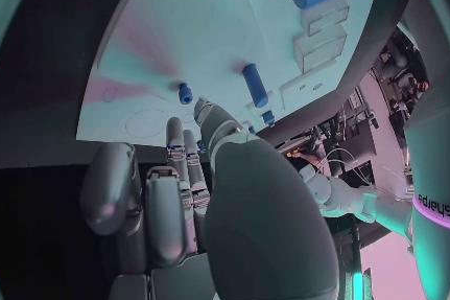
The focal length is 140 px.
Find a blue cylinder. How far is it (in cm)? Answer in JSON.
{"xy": [260, 98], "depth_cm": 13.1}
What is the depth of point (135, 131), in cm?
18.0
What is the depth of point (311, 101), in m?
0.322
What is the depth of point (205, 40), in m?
0.104
